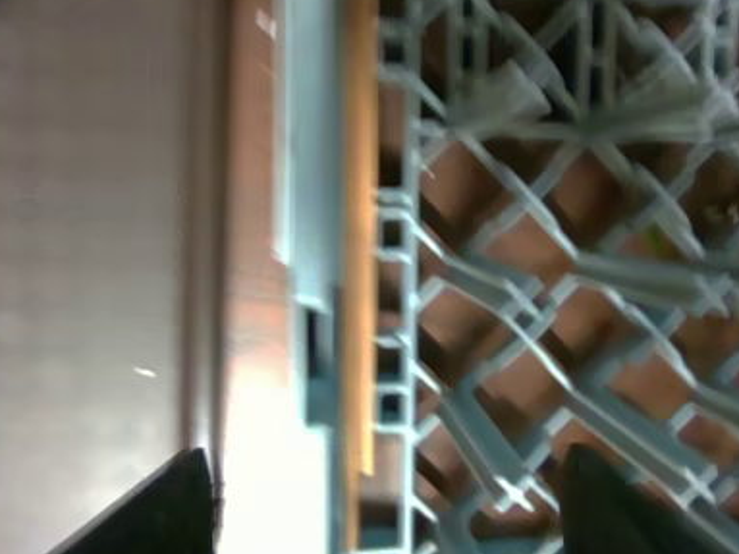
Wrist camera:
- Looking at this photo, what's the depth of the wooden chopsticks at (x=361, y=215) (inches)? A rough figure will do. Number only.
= 9
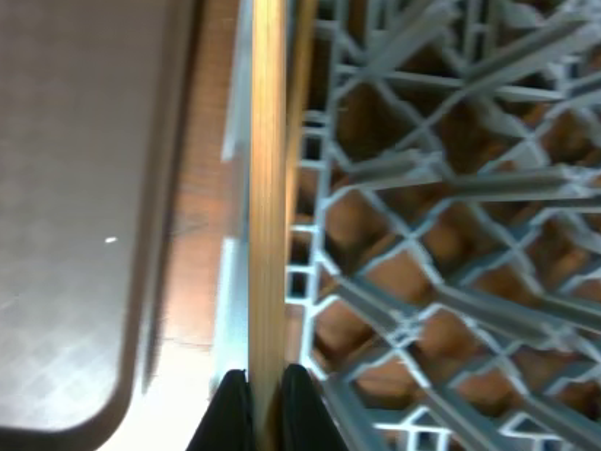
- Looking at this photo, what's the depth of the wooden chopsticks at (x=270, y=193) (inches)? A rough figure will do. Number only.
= 4
